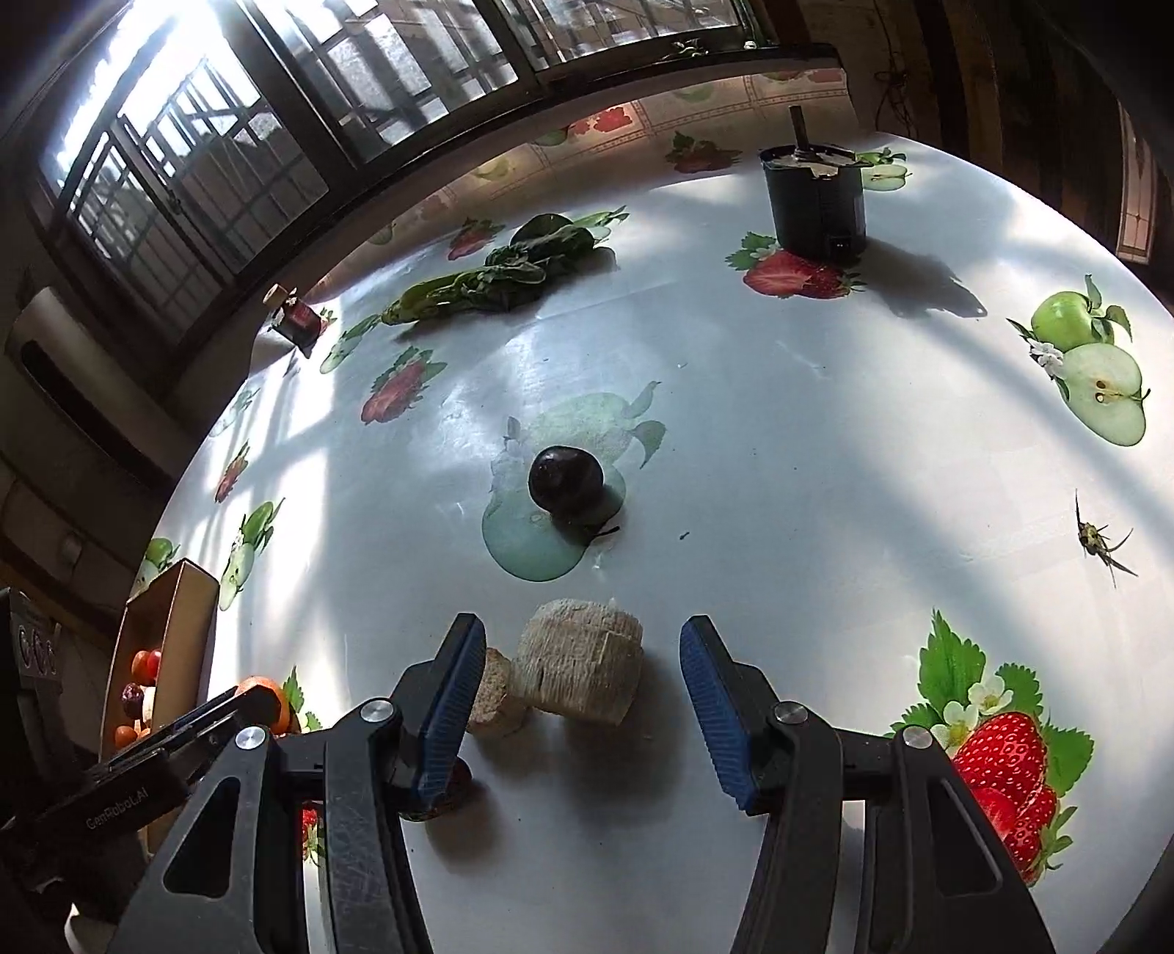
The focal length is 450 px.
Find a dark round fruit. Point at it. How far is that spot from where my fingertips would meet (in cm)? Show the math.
Where the fingertips would meet: pixel (584, 631), depth ≈ 12.9 cm
Dark round fruit: pixel (564, 475), depth ≈ 15.8 cm
Ahead = object depth − fingertip depth = 15.8 − 12.9 = 2.9 cm
Right of the fingertips ≈ -0.7 cm
Down from the fingertips ≈ -4.8 cm
Total distance = √(ahead² + right² + down²) = √(2.9² + (-0.7)² + (-4.8)²) = 5.7 cm
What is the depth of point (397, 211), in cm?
96.0
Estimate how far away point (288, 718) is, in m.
0.163
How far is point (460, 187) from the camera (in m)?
0.427
